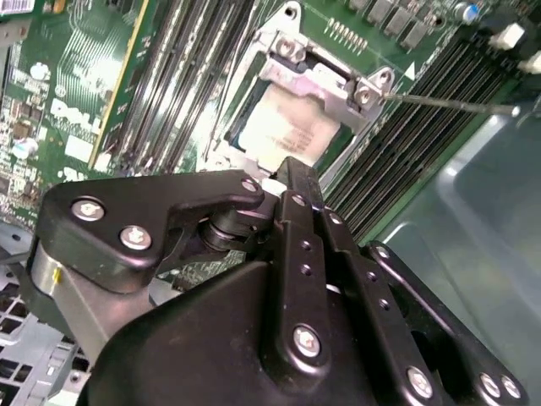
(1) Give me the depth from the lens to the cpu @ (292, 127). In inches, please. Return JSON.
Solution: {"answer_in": 6.8}
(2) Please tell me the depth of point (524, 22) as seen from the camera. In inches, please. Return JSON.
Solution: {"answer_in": 6.0}
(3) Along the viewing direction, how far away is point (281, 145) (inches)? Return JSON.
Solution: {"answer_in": 7.0}
